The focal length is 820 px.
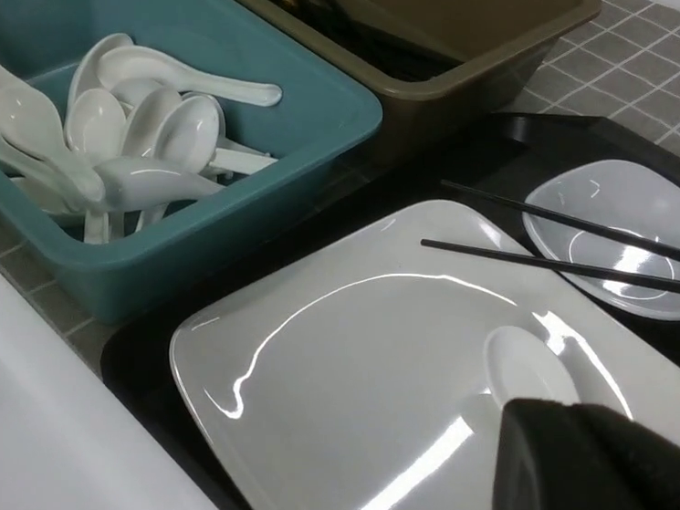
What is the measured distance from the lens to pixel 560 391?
0.450m

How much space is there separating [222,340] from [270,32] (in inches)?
8.73

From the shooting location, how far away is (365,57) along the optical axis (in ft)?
2.246

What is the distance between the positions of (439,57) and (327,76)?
0.206 meters

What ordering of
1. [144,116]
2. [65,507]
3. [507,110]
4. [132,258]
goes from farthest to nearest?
[507,110], [144,116], [132,258], [65,507]

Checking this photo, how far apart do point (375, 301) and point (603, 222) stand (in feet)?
0.585

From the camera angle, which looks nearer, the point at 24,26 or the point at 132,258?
the point at 132,258

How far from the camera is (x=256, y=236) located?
0.499 meters

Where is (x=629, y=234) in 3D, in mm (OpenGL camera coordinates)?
(182, 13, -547)

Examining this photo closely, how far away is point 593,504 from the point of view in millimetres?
92

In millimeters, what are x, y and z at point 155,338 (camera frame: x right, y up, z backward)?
(-104, -48, -460)

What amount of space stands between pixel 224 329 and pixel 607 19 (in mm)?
530

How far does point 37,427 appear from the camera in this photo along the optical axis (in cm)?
27.7

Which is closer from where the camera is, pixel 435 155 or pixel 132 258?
pixel 132 258

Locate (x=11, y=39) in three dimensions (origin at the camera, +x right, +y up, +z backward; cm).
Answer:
(-24.7, 16.3, -60.0)

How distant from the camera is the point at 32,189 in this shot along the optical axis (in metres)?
0.495

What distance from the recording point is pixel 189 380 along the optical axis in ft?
1.418

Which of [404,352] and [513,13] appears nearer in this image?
[404,352]

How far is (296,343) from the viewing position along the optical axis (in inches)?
18.41

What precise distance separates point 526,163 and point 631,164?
7.0cm

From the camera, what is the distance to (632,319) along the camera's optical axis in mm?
521

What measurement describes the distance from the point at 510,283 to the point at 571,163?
15.2 centimetres

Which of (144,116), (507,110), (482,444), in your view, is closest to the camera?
(482,444)
